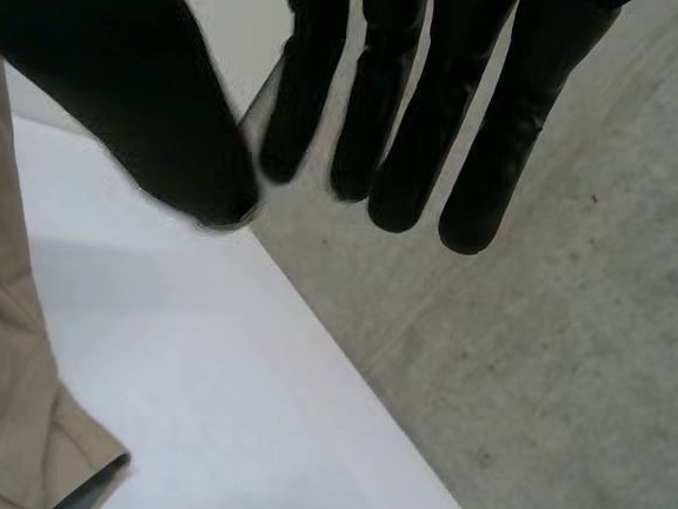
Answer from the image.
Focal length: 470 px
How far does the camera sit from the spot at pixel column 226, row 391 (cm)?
Approximately 52.7 cm.
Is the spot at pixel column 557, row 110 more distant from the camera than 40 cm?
Yep.
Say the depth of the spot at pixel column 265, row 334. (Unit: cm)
Approximately 67.6 cm.
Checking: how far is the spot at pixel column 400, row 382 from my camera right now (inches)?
Approximately 28.7 in.
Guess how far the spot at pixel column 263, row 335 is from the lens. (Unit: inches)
Approximately 26.3 in.
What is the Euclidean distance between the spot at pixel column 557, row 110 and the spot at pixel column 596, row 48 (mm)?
Approximately 90 mm.
